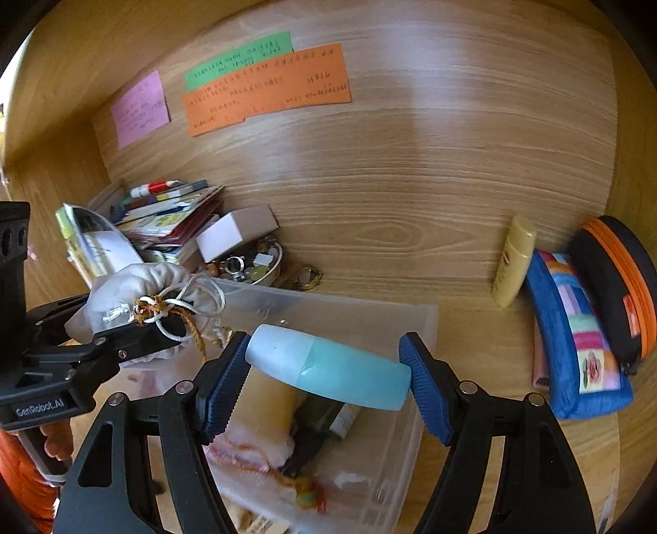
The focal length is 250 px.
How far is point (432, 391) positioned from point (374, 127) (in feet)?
0.75

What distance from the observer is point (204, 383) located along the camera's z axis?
76mm

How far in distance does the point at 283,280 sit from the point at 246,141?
7.16 inches

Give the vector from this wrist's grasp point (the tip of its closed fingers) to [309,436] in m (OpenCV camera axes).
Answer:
(-0.012, 0.079, 0.024)

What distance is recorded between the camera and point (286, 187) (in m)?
0.28

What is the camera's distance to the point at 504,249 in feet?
0.73

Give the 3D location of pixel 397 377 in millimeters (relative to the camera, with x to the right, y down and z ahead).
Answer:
(29, 42, 93)

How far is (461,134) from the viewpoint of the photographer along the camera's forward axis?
0.19 metres

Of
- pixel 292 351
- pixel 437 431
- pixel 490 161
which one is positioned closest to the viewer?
pixel 437 431

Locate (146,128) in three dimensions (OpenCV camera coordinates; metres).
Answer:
(-0.265, -0.215, 0.263)

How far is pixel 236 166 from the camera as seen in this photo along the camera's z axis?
280 millimetres

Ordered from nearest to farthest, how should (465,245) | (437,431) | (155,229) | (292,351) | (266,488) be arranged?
(437,431) < (292,351) < (266,488) < (155,229) < (465,245)

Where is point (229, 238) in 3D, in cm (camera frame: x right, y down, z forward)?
(-10.0, -3.6, 25.5)

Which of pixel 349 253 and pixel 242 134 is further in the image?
pixel 349 253

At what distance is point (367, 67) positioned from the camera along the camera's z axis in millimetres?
175

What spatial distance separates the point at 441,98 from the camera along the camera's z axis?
0.17 meters

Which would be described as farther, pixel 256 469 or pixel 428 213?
pixel 428 213

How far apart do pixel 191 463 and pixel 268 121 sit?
0.29 meters

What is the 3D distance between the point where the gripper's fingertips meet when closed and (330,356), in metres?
0.03

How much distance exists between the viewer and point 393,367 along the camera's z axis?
9.6 cm

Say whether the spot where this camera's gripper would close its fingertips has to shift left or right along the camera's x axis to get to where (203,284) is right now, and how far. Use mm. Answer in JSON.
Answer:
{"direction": "left", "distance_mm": 70}

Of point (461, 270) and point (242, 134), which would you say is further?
point (461, 270)

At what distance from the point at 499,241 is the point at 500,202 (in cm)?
4.9

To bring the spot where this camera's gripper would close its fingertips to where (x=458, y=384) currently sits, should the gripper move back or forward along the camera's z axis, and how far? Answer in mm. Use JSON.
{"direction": "back", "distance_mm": 56}

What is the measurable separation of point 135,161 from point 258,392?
41.5 cm

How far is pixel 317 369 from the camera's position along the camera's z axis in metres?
0.10

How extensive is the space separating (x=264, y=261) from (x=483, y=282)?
0.27 m
